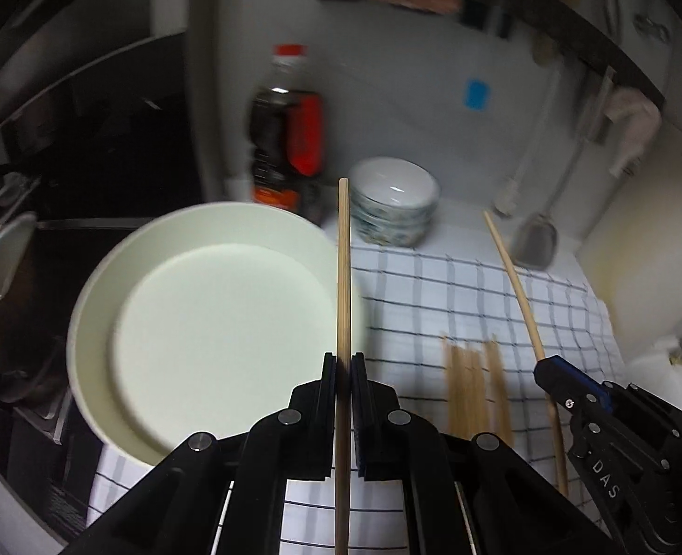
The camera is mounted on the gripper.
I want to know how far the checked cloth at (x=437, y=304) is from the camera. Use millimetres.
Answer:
355 mm
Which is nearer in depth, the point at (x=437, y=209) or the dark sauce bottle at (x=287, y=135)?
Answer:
the dark sauce bottle at (x=287, y=135)
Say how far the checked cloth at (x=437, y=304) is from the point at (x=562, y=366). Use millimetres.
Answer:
222 mm
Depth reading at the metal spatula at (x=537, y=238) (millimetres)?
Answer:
377 mm
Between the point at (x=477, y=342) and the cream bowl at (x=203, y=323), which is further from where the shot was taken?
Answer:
the point at (x=477, y=342)
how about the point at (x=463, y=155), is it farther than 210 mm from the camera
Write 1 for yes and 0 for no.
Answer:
1
